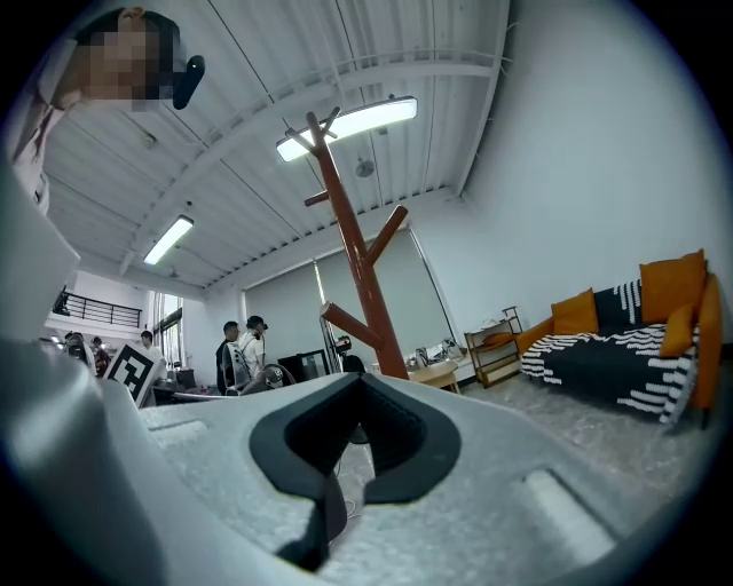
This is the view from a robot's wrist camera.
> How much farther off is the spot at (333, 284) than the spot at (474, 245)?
1.8 feet.
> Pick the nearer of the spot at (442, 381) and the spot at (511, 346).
The spot at (442, 381).
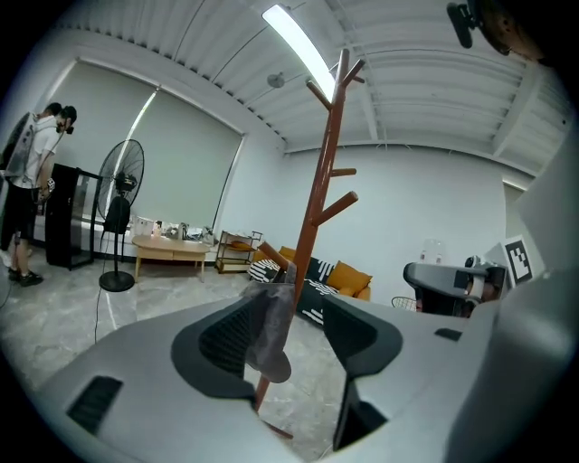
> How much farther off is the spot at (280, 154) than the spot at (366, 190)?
3.1 feet.
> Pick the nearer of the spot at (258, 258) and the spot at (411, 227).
The spot at (411, 227).
